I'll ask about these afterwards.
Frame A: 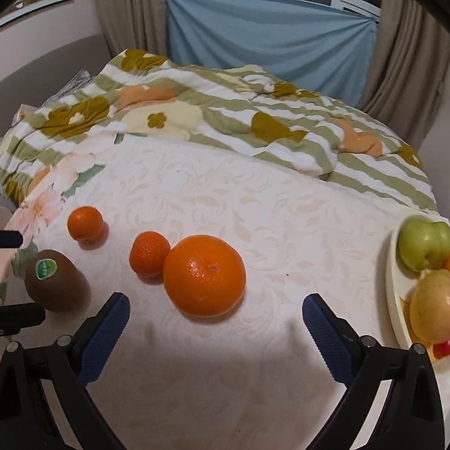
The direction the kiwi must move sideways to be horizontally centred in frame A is right.
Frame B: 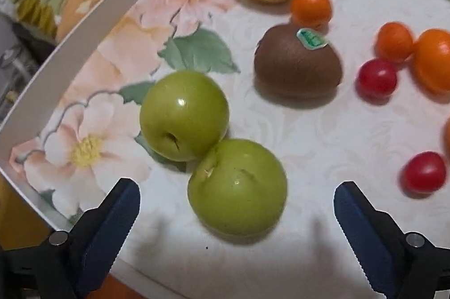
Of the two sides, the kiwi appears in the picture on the right.
